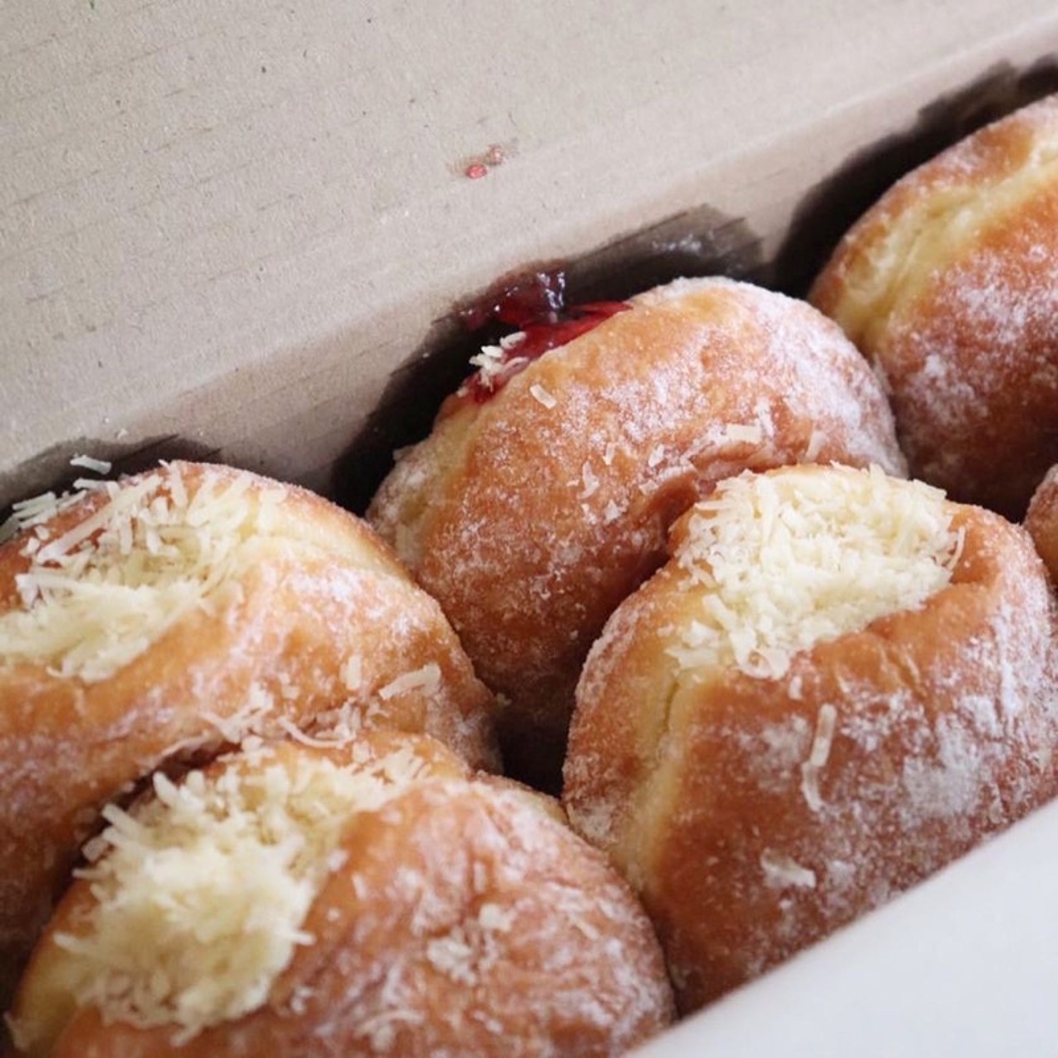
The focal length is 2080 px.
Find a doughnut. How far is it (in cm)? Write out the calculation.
Location: (610, 472)
Opposite edges: (443, 607), (812, 310)
Size in pixels = sqrt((812 - 443)^2 + (607 - 310)^2) = 474 px
Actual size: about 7.8 cm
Depth = focal length * actual size / size in pixels = 2080 * 7.8 / 474 = 34.2 cm
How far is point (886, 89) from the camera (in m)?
0.389
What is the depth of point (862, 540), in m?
0.319
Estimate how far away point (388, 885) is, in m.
0.282
